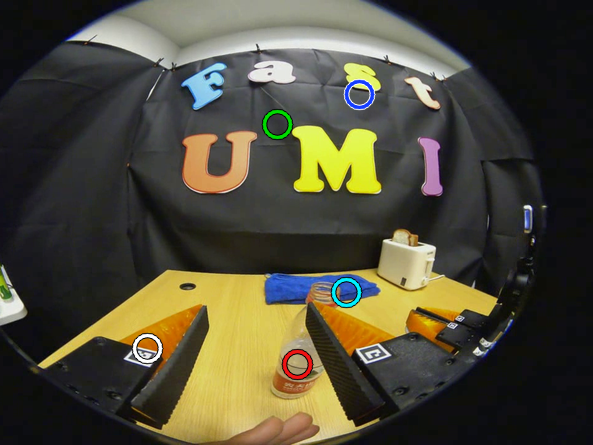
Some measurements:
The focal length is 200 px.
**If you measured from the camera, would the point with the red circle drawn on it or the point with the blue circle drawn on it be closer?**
point with the red circle drawn on it

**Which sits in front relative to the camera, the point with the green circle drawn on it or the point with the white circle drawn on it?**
point with the white circle drawn on it

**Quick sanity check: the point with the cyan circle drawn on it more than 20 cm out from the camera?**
Yes.

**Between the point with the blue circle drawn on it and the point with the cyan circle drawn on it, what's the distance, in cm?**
82.2

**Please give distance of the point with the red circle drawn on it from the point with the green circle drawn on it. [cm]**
69.0

